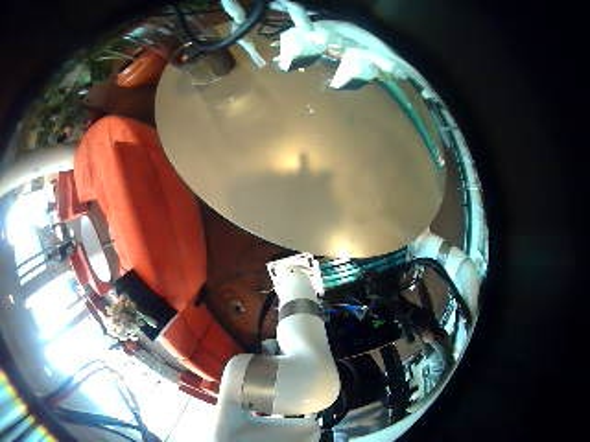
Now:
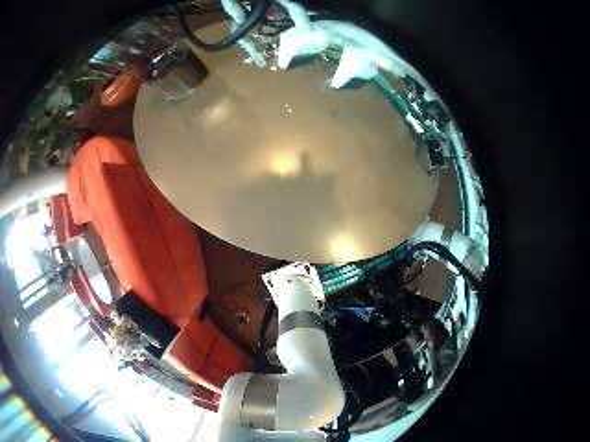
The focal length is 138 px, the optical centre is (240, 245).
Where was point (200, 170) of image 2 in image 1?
[218, 156]
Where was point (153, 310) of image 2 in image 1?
[153, 291]
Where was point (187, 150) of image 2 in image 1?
[207, 135]
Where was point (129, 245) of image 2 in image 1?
[135, 225]
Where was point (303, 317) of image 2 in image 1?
[303, 304]
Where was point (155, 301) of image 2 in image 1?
[155, 282]
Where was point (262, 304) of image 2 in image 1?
[259, 296]
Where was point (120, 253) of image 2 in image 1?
[124, 232]
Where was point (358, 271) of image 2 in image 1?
[356, 271]
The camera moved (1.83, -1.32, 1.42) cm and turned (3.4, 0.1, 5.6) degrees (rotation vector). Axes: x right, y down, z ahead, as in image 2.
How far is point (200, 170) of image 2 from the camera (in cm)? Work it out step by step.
In image 1: (218, 156)
Lens distortion: too large to triangulate
Depth ≈ 24.6 cm
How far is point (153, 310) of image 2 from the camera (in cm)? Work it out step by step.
In image 1: (153, 291)
Lens distortion: too large to triangulate
Depth ≈ 63.7 cm
